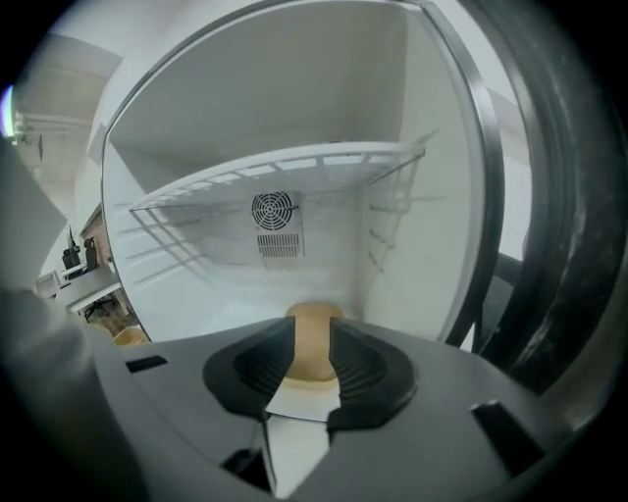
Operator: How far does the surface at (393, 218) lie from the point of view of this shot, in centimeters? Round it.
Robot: 14 cm from the camera.
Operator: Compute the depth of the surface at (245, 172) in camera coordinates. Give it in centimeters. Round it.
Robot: That's 11 cm.
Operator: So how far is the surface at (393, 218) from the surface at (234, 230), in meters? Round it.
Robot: Looks like 0.30 m.
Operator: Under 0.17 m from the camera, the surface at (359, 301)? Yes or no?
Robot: no
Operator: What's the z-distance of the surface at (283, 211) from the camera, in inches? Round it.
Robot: Maybe 10 in.
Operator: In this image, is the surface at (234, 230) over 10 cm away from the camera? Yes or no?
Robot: yes
